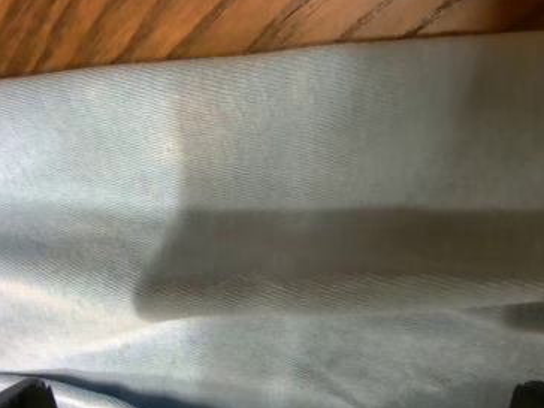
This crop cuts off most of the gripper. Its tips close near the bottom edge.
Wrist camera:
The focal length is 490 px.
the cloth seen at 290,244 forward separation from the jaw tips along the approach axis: 4 cm
